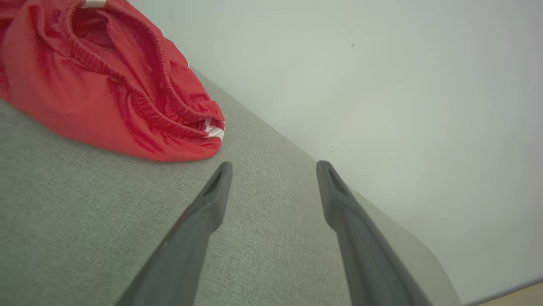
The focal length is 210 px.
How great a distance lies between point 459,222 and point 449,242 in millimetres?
108

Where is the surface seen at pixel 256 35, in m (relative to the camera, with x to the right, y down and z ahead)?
(-0.040, -0.317, 0.509)

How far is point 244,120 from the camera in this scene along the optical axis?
1.304 ft

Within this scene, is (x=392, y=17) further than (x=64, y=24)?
Yes

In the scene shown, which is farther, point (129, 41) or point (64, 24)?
point (129, 41)

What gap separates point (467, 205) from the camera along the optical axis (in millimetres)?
712

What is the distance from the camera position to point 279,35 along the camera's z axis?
506mm

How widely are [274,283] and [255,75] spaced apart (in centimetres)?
50.3

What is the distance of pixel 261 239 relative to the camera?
232mm

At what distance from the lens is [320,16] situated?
480 millimetres

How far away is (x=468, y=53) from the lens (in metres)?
0.49

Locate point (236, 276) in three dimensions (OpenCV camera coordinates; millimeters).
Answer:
(-33, 108, 191)

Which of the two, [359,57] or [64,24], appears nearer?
[64,24]

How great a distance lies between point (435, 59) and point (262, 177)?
0.55m

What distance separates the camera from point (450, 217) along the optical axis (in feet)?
2.44

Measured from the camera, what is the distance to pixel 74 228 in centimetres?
14.3

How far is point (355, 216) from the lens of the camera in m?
0.08

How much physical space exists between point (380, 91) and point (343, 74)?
11.2 centimetres

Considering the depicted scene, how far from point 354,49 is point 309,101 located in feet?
0.54

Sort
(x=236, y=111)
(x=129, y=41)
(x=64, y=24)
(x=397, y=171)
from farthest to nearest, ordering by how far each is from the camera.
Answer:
1. (x=397, y=171)
2. (x=236, y=111)
3. (x=129, y=41)
4. (x=64, y=24)

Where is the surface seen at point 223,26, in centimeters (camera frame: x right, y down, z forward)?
(-12.1, -33.8, 50.4)

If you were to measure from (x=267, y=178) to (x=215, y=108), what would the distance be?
124 millimetres

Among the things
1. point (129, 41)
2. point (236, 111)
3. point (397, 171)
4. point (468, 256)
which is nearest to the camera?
point (129, 41)
